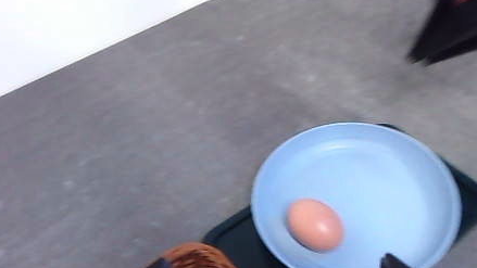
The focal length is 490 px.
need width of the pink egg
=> approximately 61 mm
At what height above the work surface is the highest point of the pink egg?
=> approximately 31 mm
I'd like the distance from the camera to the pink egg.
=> approximately 478 mm
